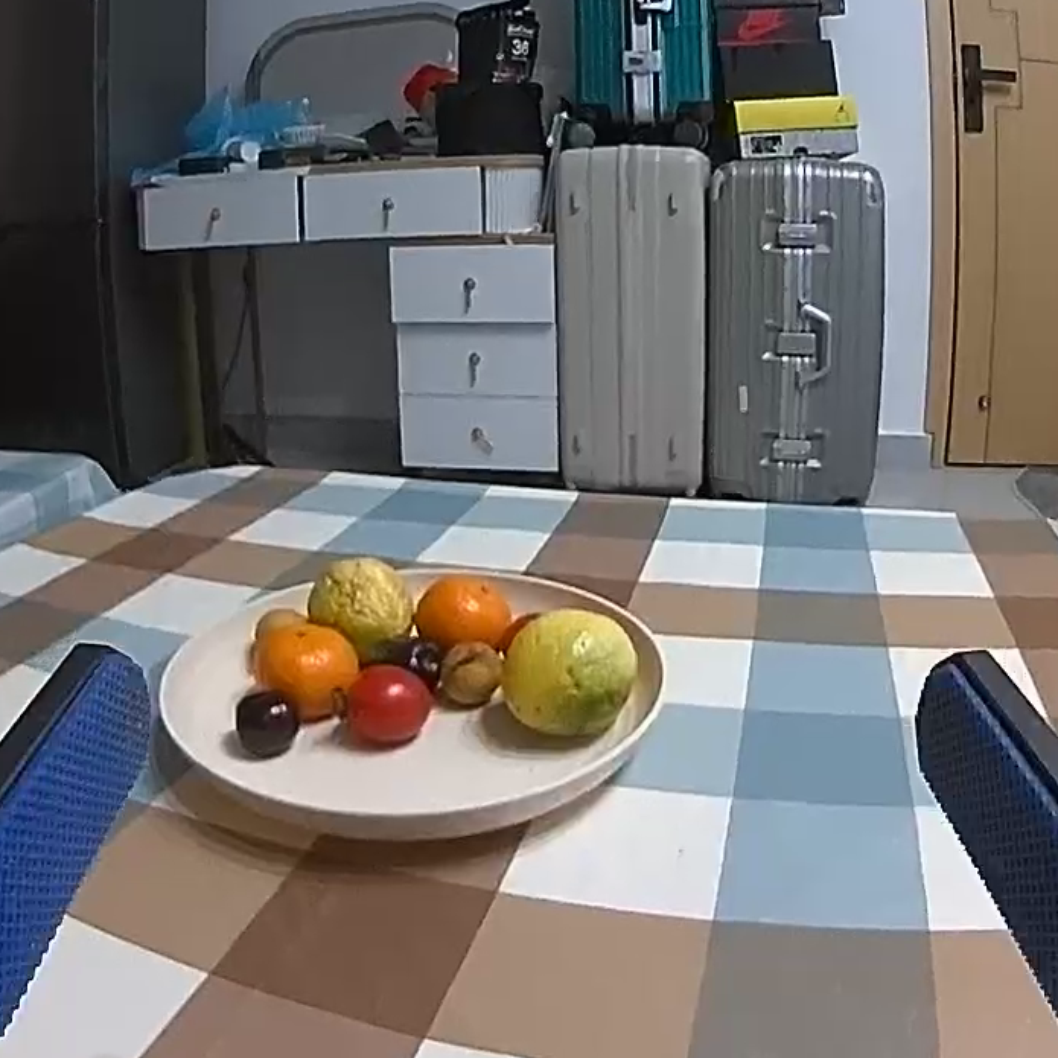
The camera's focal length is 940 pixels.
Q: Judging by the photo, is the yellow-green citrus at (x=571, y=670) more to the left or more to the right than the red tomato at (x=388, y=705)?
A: Right
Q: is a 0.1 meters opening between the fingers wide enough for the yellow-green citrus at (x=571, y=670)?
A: Yes
